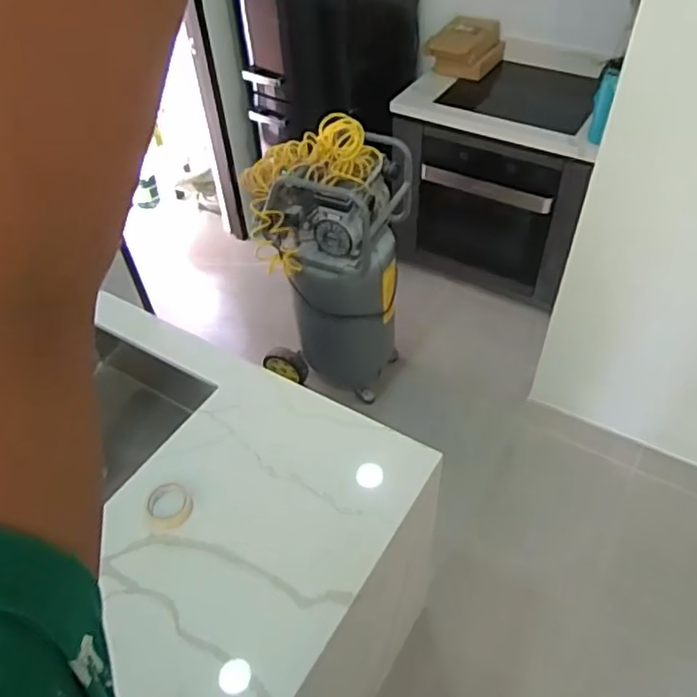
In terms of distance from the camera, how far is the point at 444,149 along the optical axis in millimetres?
2578

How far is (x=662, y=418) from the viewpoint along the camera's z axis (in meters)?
2.259

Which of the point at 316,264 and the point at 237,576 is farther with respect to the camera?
the point at 316,264

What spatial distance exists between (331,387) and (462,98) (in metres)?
1.282

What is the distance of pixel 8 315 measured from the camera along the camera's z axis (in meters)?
0.223

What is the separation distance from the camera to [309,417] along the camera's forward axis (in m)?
1.464

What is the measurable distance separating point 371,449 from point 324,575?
298mm

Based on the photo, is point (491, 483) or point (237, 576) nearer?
point (237, 576)

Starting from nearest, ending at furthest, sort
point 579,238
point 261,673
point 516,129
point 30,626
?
1. point 30,626
2. point 261,673
3. point 579,238
4. point 516,129

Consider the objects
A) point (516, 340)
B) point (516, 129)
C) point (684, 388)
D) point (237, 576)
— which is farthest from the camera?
point (516, 340)

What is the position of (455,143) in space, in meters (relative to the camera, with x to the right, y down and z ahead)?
(0.446, -0.854, 2.565)

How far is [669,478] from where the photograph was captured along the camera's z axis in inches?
91.93

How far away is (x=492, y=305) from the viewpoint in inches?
112.78

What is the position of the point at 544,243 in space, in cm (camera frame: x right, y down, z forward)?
(84.7, -45.5, 266.1)

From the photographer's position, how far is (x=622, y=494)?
228.6 cm

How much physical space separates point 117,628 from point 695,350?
6.348 feet

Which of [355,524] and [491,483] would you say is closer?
[355,524]

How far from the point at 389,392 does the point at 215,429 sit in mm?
1351

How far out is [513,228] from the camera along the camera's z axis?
106.66 inches

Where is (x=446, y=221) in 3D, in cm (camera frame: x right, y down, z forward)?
(44.4, -57.2, 278.0)

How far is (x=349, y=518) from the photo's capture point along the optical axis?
1.299 metres

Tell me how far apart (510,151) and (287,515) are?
1825 mm

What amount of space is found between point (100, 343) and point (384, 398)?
123.8cm
